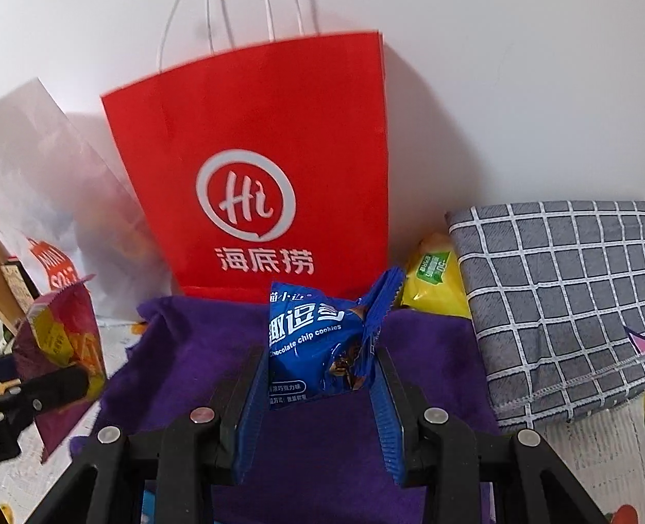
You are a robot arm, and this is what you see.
What's the depth of the surface at (51, 271) in this frame? 293 mm
So how far away from us is the surface at (115, 118) in this picture? 204 mm
Range to the surface at (340, 251)? 266 mm
From the camera's point of view, which is nearer: the surface at (349, 252) or the surface at (380, 79)? The surface at (380, 79)
Please verify whether the lens is less than 500 mm from the surface at (519, 167). Answer yes or no. Yes
Estimate the real-world distance between the surface at (349, 252) and the surface at (504, 283). 154 mm
Can you tell if the surface at (504, 283) is more than 430 mm away from the camera? Answer yes or no. No
What distance separates the surface at (115, 118) from the surface at (340, 251)? 226 mm
